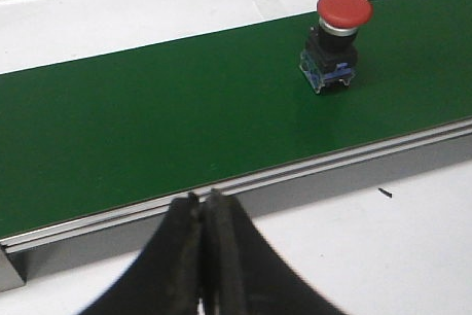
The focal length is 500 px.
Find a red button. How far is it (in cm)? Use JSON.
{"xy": [342, 8], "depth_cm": 34.8}
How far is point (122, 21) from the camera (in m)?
0.56
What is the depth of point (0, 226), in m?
0.33
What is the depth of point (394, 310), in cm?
36.1
